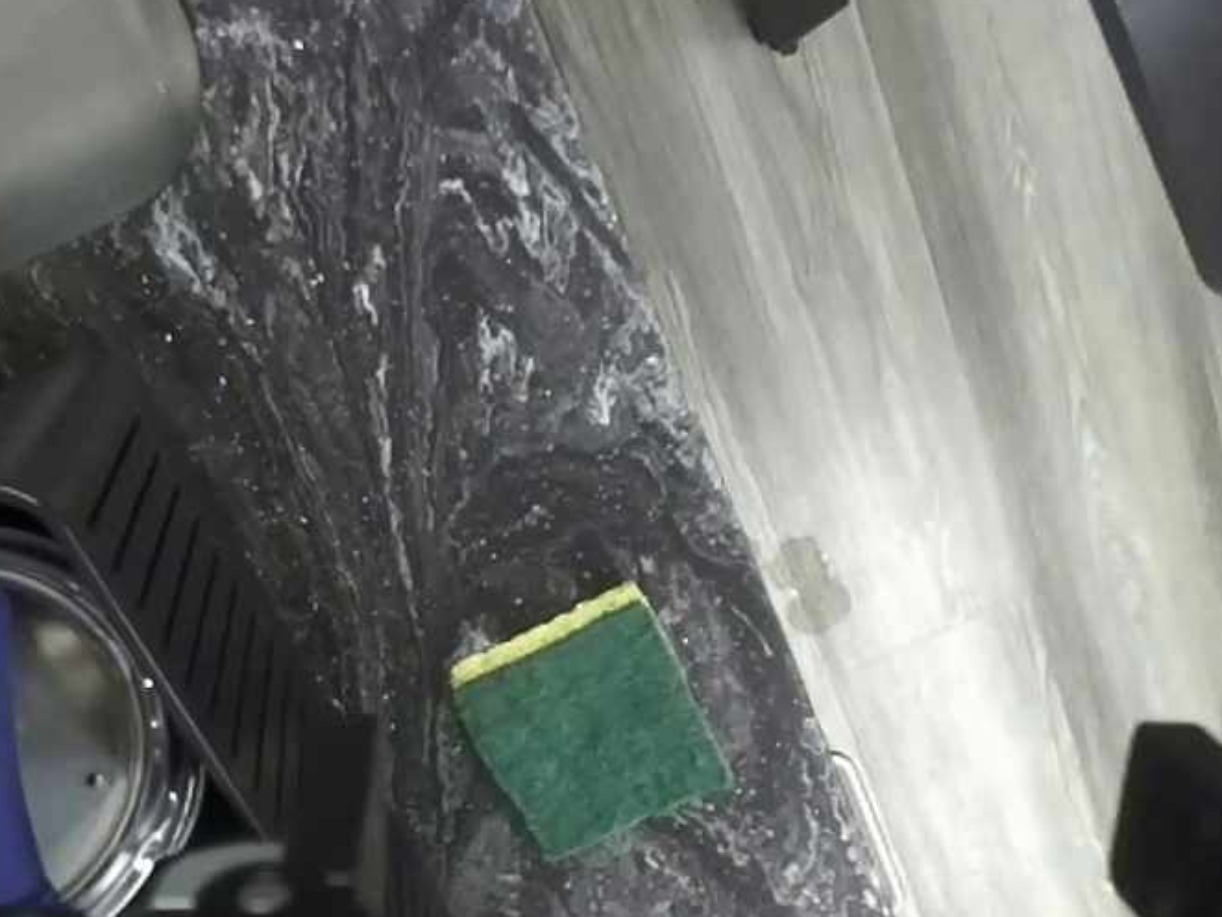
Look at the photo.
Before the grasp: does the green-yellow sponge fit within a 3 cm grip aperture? no
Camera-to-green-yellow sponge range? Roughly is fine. around 46 cm
